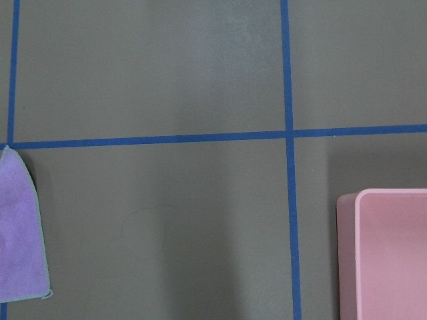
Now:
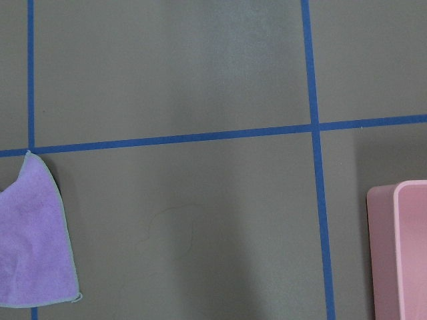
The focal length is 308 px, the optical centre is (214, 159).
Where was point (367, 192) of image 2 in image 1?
[337, 199]
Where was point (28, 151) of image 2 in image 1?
[6, 145]
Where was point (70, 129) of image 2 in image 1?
[49, 125]
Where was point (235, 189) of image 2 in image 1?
[209, 192]
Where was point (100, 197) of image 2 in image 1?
[75, 194]
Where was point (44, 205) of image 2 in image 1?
[19, 200]
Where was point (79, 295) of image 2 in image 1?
[50, 291]
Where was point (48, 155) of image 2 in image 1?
[26, 151]
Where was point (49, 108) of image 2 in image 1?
[30, 104]
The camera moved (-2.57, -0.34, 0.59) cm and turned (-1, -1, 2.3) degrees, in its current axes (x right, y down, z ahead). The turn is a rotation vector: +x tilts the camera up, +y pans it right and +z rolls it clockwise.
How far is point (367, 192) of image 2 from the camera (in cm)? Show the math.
Match in image 1: (337, 199)
Lens distortion: small
With the camera's turn undone = (337, 199) rotated by (1, 1, -2.3) degrees = (344, 189)
Parallax in x = 344 - 367 = -23 px
Pixels from centre = 344 - 214 = 130 px
Depth = (focal length × move right - pixels from centre × move ahead) / parallax = (308 × (-2.57) - 130 × 0.59) / (-23) = (-791.56 - 76.7) / (-23) = -868.26 / (-23) = 37.8 cm
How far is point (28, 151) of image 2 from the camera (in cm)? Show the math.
Match in image 1: (6, 145)
Lens distortion: small
With the camera's turn undone = (6, 145) rotated by (1, 1, -2.3) degrees = (13, 148)
Parallax in x = 13 - 28 = -15 px
Pixels from centre = 13 - 214 = -201 px
Depth = (focal length × move right - pixels from centre × move ahead) / parallax = (308 × (-2.57) - (-201) × 0.59) / (-15) = (-791.56 - (-118.59)) / (-15) = -672.97 / (-15) = 44.9 cm
